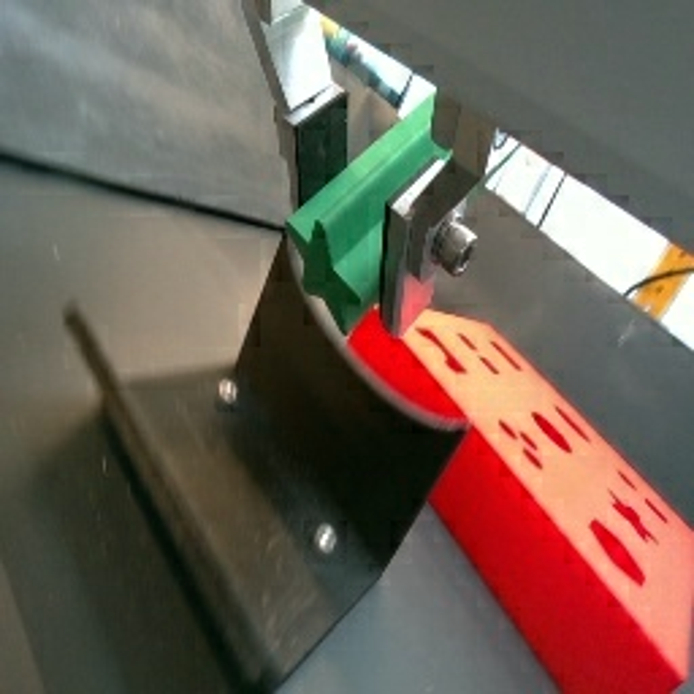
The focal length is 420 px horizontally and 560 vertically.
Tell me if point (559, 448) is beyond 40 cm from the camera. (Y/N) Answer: N
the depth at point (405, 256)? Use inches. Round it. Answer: The camera is 5 in from point (405, 256).
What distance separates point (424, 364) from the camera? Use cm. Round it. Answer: Close to 28 cm.
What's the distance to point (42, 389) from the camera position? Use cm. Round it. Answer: 17 cm, roughly.
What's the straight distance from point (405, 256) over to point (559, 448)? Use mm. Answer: approx 254 mm
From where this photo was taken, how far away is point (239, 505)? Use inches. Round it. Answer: Approximately 7 in.
